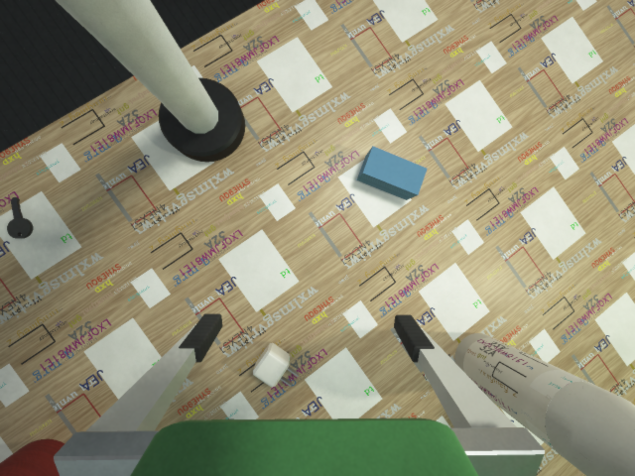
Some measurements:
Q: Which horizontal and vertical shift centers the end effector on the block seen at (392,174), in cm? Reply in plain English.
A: Depth aside, aligning with the block seen at (392,174) needs a move of 9 centimeters right and 7 centimeters up.
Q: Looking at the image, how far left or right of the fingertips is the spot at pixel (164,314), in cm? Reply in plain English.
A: Relative to the jaws, the side-to-side position of the spot at pixel (164,314) is 17 centimeters left.
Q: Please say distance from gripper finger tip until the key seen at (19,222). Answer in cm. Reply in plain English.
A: The key seen at (19,222) lies roughly 35 centimeters from the fingertips.
